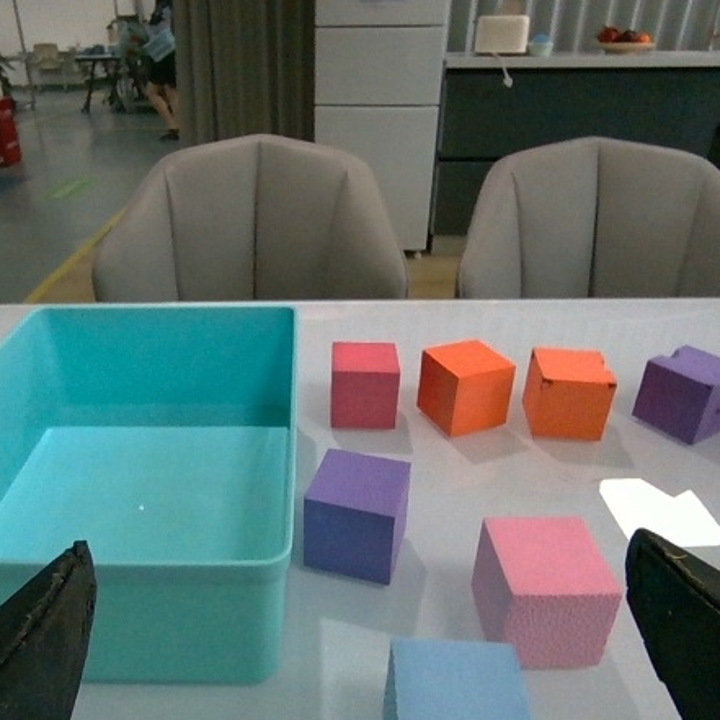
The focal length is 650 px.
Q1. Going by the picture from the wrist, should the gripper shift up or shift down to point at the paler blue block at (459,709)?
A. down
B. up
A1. A.

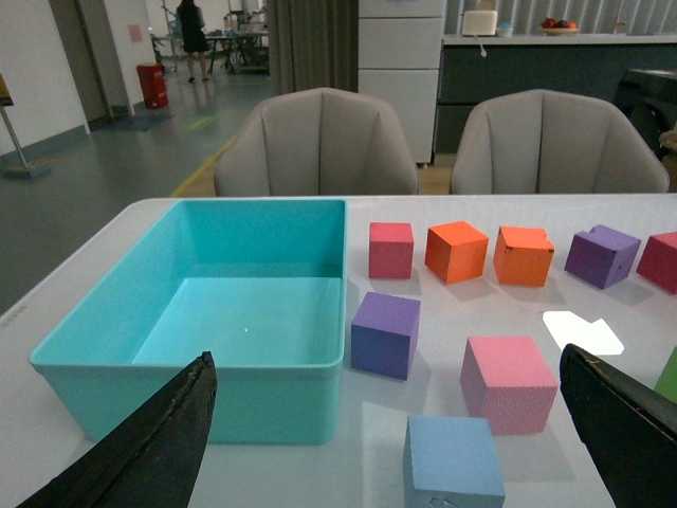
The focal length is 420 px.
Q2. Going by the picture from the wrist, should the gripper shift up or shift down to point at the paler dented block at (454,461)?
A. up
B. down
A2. B.

